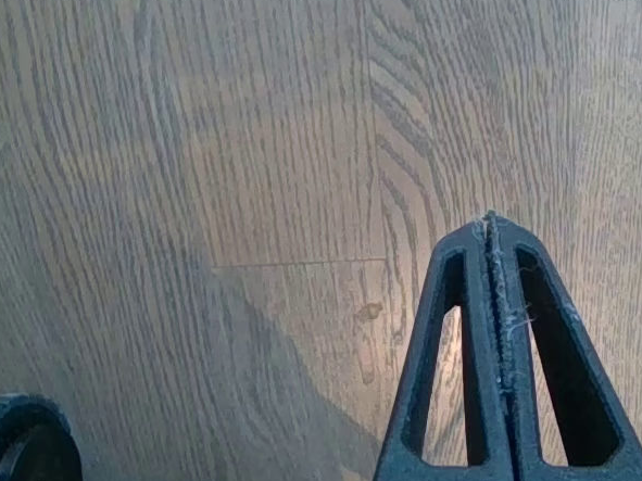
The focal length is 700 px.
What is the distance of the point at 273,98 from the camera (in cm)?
45.2

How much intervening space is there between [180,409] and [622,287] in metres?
0.340

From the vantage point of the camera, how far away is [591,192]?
0.432m

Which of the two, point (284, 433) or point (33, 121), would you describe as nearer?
point (33, 121)

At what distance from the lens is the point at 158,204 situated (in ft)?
1.613

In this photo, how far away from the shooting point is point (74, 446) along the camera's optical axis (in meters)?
0.560

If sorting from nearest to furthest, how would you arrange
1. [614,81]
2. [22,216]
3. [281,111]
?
1. [614,81]
2. [281,111]
3. [22,216]

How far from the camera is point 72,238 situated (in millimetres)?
513

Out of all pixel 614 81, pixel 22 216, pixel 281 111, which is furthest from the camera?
pixel 22 216

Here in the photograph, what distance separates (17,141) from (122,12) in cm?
11.4

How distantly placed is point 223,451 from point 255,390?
0.213 ft

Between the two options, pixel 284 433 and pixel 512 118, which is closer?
pixel 512 118

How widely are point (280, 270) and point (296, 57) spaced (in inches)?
5.68

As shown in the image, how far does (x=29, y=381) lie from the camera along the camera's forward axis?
564 mm

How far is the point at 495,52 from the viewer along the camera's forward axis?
0.415 meters

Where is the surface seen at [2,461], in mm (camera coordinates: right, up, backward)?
(-205, -147, -488)

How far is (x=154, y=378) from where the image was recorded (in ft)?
1.783

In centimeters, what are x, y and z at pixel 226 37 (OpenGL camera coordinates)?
(-5.5, 12.2, -44.4)

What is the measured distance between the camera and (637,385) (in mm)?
471

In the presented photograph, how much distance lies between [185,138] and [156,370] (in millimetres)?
180

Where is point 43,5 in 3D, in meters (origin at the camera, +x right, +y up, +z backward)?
(-0.162, 0.140, -0.457)

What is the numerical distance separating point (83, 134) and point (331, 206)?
0.166 m
